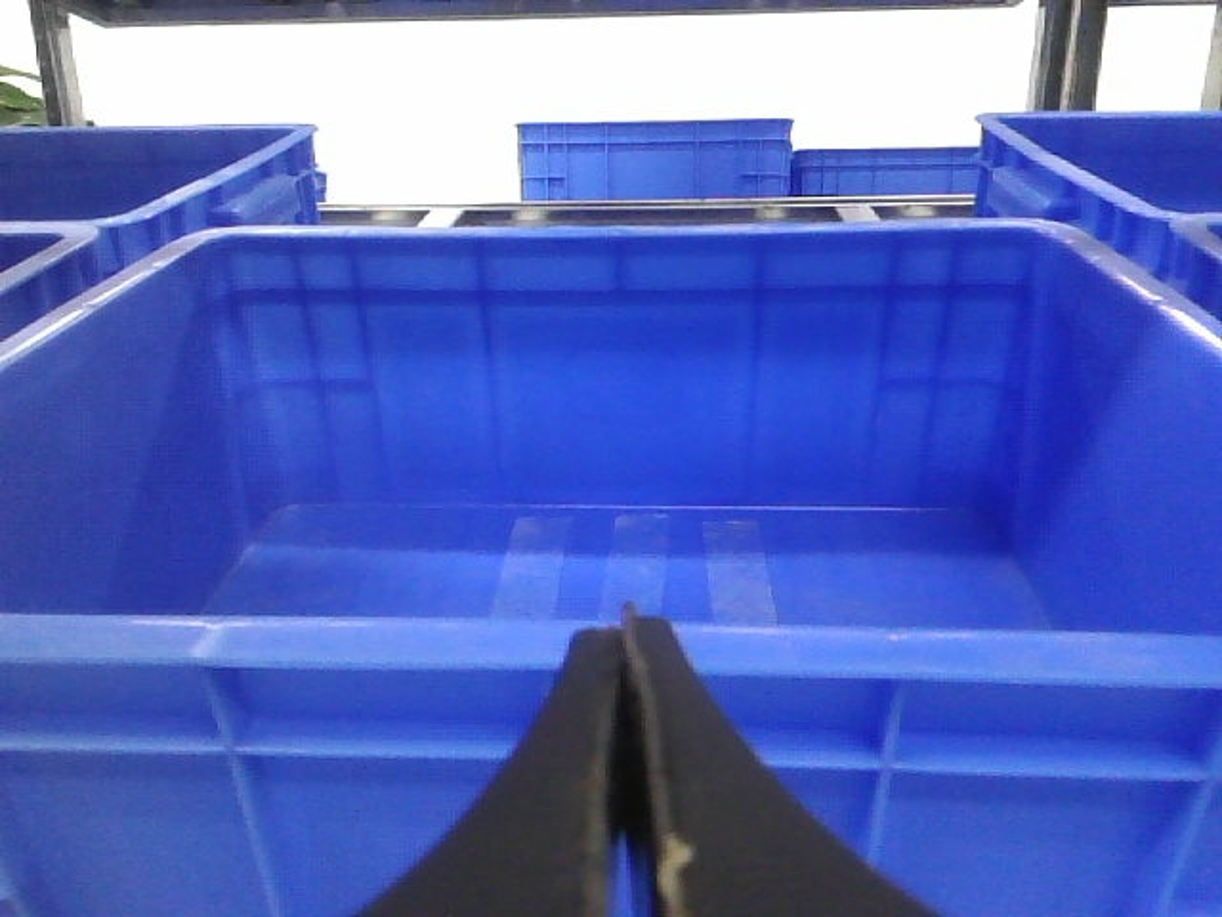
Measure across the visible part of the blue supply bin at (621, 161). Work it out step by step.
True span ≈ 42.4 cm
Edges: (521, 163), (792, 157)
Apparent span = sqrt((792 - 521)^2 + (163 - 157)^2) = 271 px
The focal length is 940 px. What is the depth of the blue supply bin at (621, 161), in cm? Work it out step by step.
Distance = focal length * true span / apparent span = 940 * 42.4 / 271 = 147.1 cm
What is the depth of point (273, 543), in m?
0.507
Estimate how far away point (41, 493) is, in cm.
34.0
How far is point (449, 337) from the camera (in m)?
0.488
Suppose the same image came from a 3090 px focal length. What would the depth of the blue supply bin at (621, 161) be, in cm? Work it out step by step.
Distance = focal length * true span / apparent span = 3090 * 42.4 / 271 = 483.5 cm
